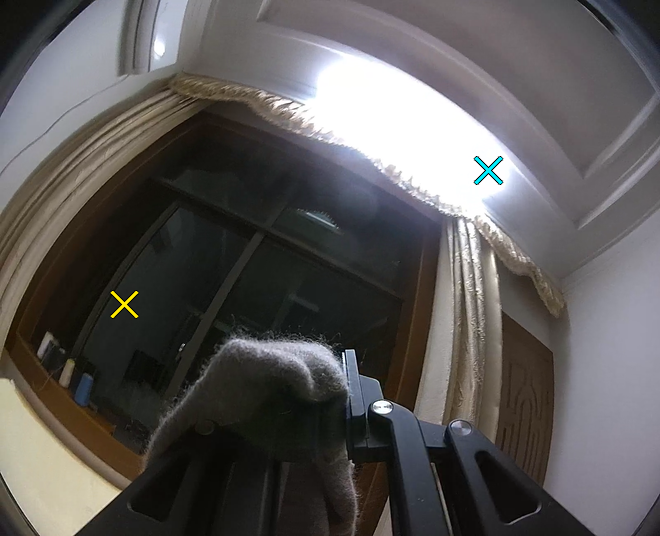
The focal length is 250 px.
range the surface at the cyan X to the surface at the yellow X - 190.7 cm.
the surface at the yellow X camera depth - 70.8 cm.
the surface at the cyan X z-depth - 116.5 cm.
